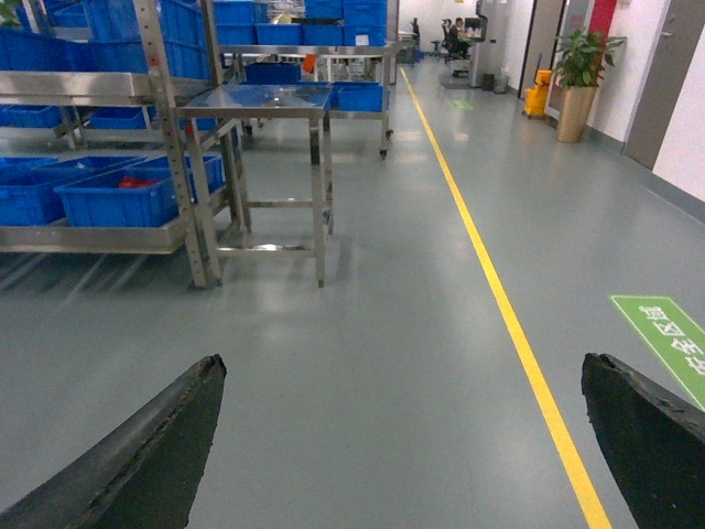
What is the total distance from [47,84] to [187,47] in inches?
27.45

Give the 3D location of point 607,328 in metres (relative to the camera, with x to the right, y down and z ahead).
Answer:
(0.990, 0.217, 1.759)

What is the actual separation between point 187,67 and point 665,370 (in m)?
2.285

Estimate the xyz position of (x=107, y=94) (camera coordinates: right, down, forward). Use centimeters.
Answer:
(-82.7, -59.2, 143.9)

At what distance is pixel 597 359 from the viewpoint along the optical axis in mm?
99

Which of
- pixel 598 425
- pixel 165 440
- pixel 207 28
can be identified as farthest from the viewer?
pixel 207 28

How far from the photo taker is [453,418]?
53.41 inches

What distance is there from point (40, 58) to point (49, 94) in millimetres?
411

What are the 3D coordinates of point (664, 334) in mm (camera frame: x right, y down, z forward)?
(1202, 236, 1733)

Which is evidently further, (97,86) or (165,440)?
(97,86)

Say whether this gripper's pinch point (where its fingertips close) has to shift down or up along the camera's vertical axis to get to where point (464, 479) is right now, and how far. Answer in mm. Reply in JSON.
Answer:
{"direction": "down", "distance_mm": 525}

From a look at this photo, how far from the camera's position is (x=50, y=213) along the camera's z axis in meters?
1.765

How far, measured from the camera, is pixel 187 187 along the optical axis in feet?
5.750

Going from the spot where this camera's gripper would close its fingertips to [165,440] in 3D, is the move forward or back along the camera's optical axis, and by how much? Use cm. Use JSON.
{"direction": "back", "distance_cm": 2.7}

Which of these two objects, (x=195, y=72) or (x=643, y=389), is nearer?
(x=643, y=389)

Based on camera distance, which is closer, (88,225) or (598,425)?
(598,425)

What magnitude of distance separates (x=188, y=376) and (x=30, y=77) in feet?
5.936

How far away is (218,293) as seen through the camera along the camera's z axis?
1975 millimetres

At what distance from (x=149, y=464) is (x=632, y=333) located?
6.614 ft

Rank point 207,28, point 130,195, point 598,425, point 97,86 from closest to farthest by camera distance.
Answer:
point 598,425
point 97,86
point 130,195
point 207,28

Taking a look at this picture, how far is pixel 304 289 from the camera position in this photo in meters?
2.007

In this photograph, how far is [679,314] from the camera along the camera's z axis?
184.8cm

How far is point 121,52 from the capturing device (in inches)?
71.64

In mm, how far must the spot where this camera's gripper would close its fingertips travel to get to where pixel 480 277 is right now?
2098

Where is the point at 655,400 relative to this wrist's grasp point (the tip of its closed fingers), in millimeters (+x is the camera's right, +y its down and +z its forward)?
(48, 2, -16)

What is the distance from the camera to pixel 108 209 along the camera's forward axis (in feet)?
5.524

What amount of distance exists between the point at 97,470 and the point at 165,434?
0.011 metres
